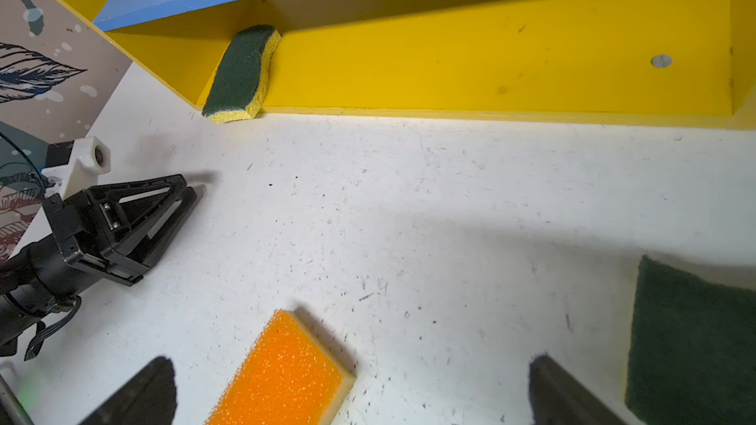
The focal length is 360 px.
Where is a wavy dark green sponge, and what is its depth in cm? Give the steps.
Position in the image: (235, 99)
Edges: (227, 121), (261, 25)
Size in pixels = √((261 − 227)² + (121 − 25)²) = 102 px
Physical size ≈ 11.3 cm
Distance from the camera = focal length × physical size / size in pixels = 360 × 11.3 / 102 = 39.9 cm
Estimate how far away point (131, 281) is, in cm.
36.4
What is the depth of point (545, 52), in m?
0.253
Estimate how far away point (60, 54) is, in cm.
63.3
